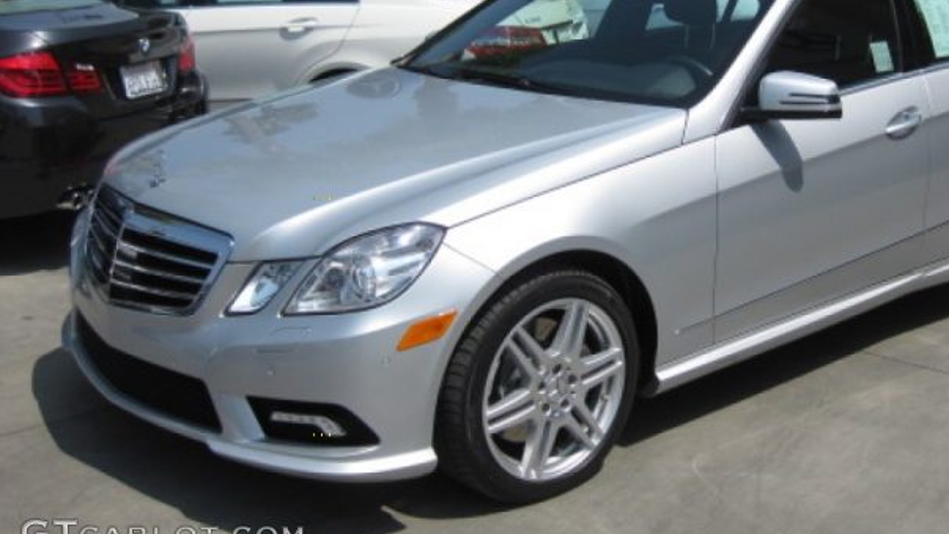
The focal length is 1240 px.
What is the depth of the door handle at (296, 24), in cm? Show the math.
Edges: (279, 32), (318, 20)
Real span ≈ 26.0 cm
Span in pixels = sqrt((318 - 279)^2 + (32 - 20)^2) = 41 px
Depth = focal length * real span / span in pixels = 1240 * 26.0 / 41 = 786.3 cm
